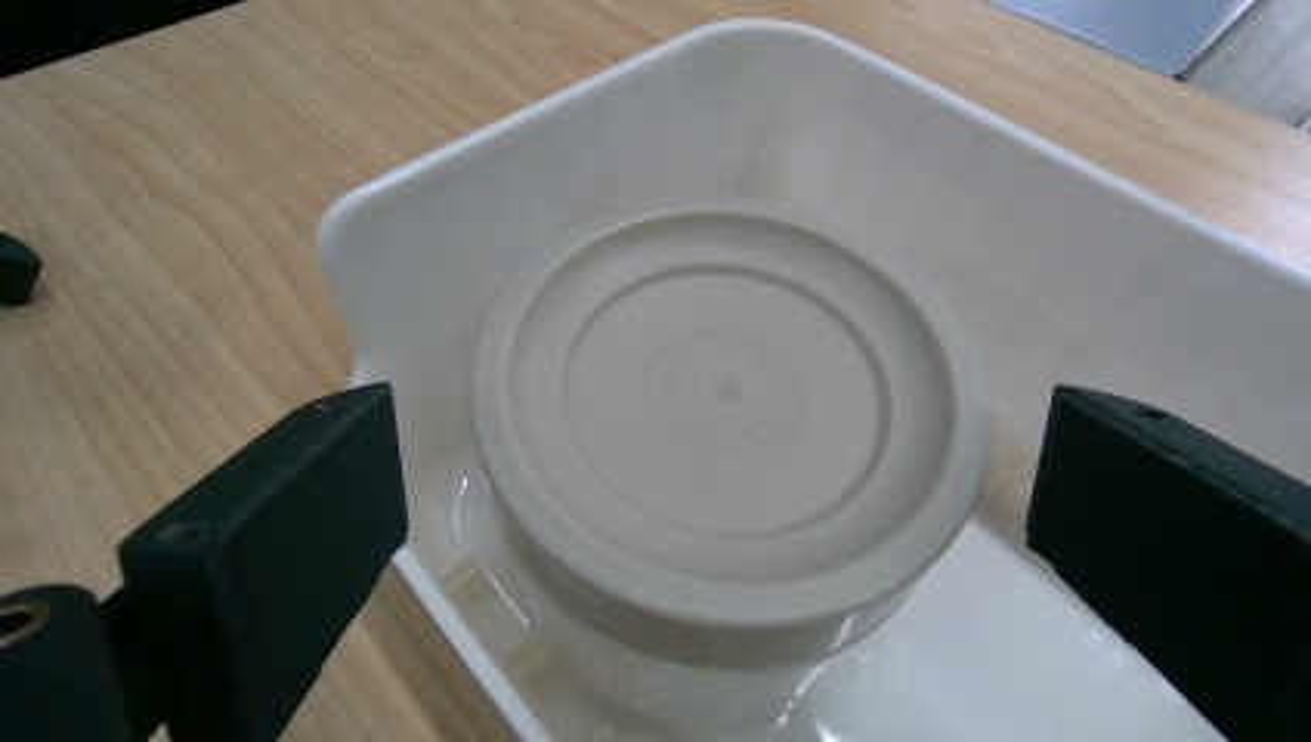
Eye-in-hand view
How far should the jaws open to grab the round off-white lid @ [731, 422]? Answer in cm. 7.4 centimetres
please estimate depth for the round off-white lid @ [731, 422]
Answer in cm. 10.3 centimetres
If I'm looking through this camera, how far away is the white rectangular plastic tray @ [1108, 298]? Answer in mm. 141 millimetres
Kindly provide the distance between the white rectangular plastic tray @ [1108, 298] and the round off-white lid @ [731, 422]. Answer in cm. 9.5 centimetres
